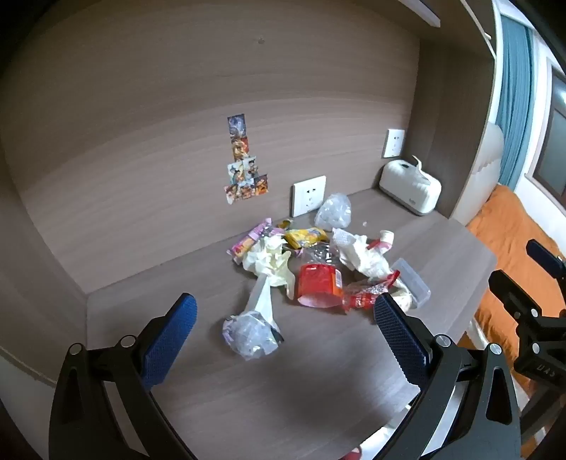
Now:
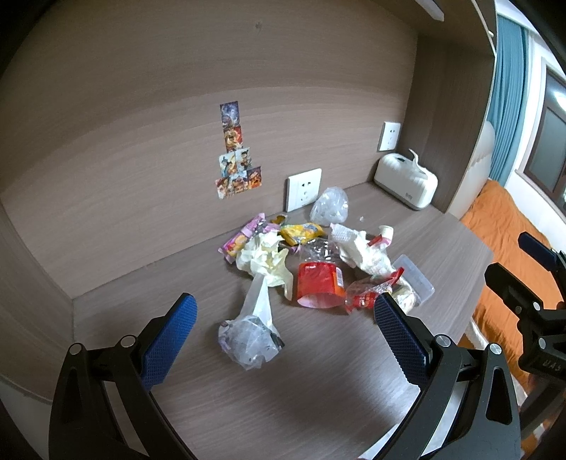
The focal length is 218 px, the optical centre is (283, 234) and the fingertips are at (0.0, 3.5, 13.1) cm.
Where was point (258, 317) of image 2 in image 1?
[259, 312]
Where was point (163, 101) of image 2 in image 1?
[174, 114]
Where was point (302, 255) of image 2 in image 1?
[304, 258]
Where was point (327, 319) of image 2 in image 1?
[326, 318]
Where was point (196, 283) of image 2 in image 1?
[205, 281]
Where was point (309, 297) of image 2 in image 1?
[309, 296]
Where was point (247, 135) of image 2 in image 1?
[254, 145]
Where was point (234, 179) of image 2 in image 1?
[242, 186]
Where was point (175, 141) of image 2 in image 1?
[186, 151]
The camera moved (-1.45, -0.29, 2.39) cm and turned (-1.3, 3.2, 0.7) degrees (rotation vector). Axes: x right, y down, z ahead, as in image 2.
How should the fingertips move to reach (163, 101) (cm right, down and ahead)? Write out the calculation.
Match in image 1: (174, 114)
Lens distortion: too large to triangulate
Depth by eye ≈ 20.8 cm
Right of the camera ≈ -15.3 cm
Down from the camera ≈ -17.0 cm
From the fingertips = (right, down, depth) − fingertips = (-15.3, -17.0, 20.8) − (0.0, 3.5, 13.1) = (-15.3, -20.5, 7.7) cm
Between the fingers? no
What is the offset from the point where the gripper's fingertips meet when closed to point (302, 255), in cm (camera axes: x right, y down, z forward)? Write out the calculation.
Match in image 1: (304, 258)
Lens distortion: small
Without the rotation = (304, 258) rotated by (1.3, -3.2, -0.7) degrees = (292, 253)
Shift in x = 292 − 302 = -10 px
Pixels from centre = 292 − 283 = 9 px
Depth = (focal length × move right − pixels from centre × move ahead) ÷ shift = (218 × (-1.45) − 9 × 2.39) ÷ (-10) = (-316.1 − 21.51) ÷ (-10) = -337.61 ÷ (-10) = 33.8 cm
Right of the camera = (x − centre x) × depth ÷ focal length = (302 − 283) × 33.8 ÷ 218 = 2.9 cm
Down from the camera = (y − centre y) × depth ÷ focal length = (255 − 234) × 33.8 ÷ 218 = 3.3 cm
From the fingertips = (right, down, depth) − fingertips = (2.9, 3.3, 33.8) − (0.0, 3.5, 13.1) = (2.9, -0.2, 20.7) cm
Between the fingers? no
